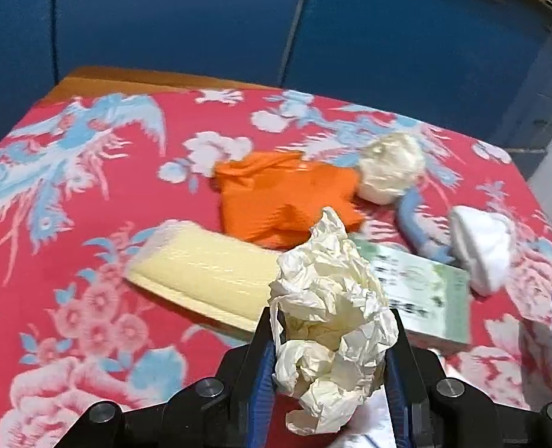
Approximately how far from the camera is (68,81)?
35.2 centimetres

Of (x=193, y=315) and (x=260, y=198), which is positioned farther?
(x=260, y=198)

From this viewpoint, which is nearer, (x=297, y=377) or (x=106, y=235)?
(x=297, y=377)

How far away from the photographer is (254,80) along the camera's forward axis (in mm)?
592

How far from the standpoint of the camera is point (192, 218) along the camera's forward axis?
0.246 metres

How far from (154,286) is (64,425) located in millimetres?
93

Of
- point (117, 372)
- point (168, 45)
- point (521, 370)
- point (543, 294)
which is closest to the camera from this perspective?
point (117, 372)

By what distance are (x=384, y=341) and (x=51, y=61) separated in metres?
0.557

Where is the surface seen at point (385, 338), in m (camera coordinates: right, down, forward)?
(0.031, 0.034, 0.101)

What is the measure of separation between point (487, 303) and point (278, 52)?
1.654 feet

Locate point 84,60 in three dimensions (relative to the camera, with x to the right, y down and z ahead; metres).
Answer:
(-0.292, -0.235, 0.448)

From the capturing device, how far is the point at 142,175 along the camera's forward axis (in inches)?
10.51

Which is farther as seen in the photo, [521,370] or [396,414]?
[521,370]

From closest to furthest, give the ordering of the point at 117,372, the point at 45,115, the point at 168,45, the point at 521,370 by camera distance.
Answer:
the point at 117,372, the point at 521,370, the point at 45,115, the point at 168,45

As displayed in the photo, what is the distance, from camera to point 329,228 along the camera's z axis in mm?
128

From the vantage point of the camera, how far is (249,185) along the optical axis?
0.256 metres

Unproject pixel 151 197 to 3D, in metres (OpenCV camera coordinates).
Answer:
(-0.090, -0.019, 0.253)

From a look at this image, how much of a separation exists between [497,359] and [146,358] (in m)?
0.218

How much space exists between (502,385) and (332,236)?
17.2 cm

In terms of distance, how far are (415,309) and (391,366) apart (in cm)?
11.4

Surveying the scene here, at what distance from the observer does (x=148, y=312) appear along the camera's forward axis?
0.638 ft

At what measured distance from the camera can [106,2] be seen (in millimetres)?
400

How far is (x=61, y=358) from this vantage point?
164mm
